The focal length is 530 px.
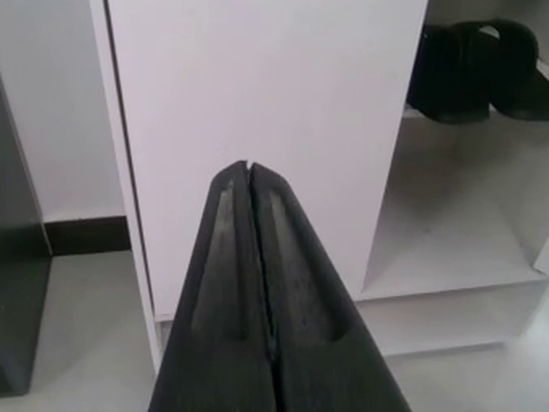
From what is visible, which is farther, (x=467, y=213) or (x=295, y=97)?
(x=467, y=213)

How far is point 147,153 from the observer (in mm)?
423

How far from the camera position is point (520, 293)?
65.3cm

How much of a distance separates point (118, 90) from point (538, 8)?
1.569 ft

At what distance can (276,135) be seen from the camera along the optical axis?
1.429 ft

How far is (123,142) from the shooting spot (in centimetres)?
41.0

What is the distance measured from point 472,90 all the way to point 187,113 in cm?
28.7

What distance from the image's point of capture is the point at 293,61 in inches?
15.63

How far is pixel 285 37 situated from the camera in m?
0.384

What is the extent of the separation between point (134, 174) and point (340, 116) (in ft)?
0.586

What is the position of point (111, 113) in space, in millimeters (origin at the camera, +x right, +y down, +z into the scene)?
(-126, -72, 392)

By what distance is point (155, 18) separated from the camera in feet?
1.159

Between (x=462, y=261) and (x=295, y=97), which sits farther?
(x=462, y=261)

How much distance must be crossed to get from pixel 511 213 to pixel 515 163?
6.2 cm

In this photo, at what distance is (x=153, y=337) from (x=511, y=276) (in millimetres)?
408

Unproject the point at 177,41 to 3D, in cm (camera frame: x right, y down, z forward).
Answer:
(-6.9, -11.8, 36.8)

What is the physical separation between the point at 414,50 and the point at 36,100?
1.525ft

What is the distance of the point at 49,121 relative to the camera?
0.654 meters

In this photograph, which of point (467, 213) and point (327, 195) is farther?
point (467, 213)

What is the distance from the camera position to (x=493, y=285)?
24.35 inches

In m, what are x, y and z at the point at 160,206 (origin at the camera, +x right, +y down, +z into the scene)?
(-0.103, 0.001, 0.460)
